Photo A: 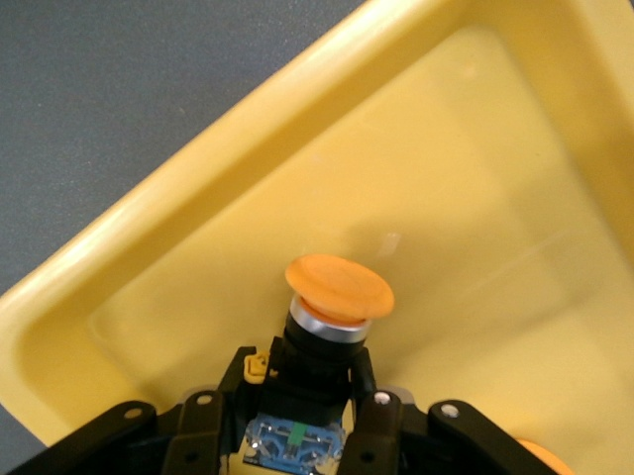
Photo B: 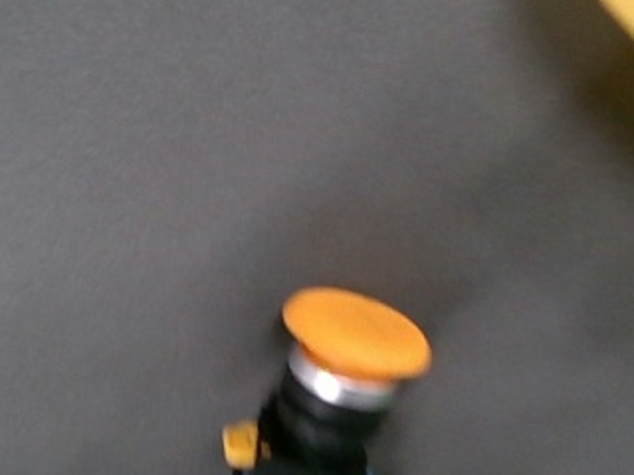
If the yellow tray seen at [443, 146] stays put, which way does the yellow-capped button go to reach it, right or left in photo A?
right
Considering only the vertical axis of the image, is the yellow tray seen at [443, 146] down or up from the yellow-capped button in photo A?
up
